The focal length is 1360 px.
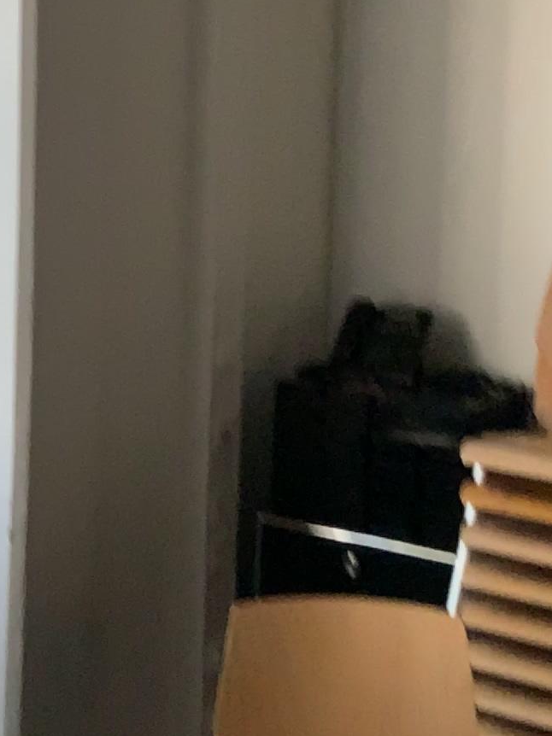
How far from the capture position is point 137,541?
305 centimetres

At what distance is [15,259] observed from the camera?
2620mm

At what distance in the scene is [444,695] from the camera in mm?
2392

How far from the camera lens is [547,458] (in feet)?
9.59

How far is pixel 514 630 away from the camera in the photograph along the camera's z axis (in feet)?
8.86

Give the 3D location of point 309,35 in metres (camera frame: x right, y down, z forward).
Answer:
(0.09, -0.83, 3.34)

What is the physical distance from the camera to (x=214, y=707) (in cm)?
244

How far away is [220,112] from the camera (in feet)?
10.1

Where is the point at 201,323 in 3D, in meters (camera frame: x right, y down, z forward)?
(-0.17, -0.10, 3.14)

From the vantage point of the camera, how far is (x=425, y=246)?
3363 mm

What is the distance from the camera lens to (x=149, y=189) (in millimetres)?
2923

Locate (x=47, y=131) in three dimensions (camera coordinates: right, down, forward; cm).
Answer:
(-44, -46, 260)
